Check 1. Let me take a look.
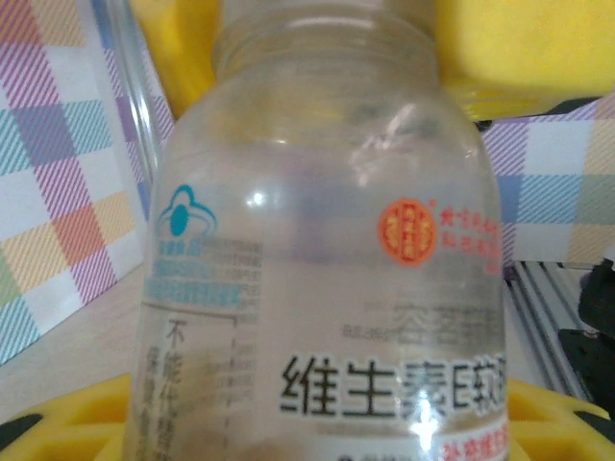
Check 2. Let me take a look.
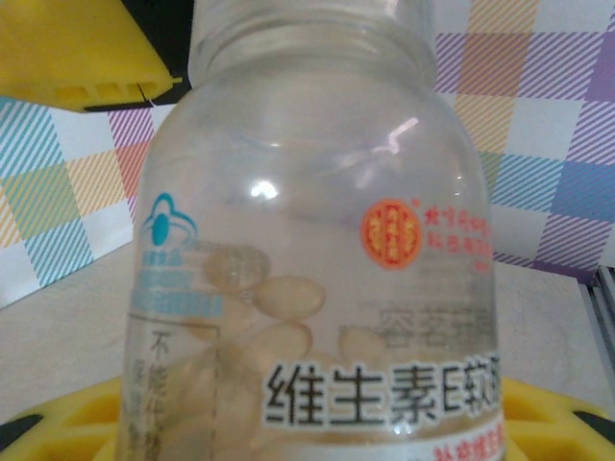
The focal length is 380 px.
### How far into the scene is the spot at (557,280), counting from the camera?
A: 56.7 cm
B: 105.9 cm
A

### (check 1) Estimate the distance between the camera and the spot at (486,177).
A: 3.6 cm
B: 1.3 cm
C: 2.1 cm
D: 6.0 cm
D

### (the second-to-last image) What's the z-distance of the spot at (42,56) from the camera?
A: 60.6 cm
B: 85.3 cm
A

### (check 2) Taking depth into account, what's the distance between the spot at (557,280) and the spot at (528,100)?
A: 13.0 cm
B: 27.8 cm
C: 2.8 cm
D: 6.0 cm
B

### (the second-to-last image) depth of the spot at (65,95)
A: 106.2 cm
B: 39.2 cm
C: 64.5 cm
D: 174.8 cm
C

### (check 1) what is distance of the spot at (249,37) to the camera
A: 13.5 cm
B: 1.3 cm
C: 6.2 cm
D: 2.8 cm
C

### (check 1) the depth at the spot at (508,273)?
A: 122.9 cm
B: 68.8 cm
B

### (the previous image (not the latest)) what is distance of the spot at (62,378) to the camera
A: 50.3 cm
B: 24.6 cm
A

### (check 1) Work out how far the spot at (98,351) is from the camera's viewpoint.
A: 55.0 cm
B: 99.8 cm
A

